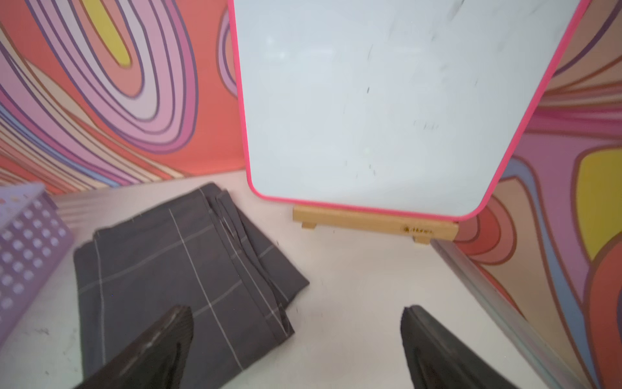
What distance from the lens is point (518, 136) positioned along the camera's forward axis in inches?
8.52

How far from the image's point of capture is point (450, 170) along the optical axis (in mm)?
238

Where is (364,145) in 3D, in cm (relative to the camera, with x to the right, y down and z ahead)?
(6.8, -5.0, 24.0)

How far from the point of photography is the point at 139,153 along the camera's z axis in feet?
1.325

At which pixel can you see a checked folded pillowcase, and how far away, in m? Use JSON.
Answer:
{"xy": [168, 270], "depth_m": 0.264}

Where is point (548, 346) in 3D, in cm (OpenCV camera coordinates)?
(25.8, 14.8, 22.8)

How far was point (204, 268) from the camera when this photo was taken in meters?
0.266

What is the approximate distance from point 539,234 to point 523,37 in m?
0.189

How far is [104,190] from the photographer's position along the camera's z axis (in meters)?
0.414

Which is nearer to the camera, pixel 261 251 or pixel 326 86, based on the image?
pixel 326 86

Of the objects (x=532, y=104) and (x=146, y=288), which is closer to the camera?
(x=532, y=104)

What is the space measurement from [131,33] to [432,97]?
412mm

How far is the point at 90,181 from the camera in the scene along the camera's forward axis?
16.05 inches

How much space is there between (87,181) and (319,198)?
0.444 meters

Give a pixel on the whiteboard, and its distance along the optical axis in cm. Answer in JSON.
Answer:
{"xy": [370, 100], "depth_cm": 22.0}

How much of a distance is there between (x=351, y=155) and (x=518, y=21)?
168 mm

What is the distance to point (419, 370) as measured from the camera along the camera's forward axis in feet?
0.279

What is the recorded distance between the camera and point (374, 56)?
0.204m
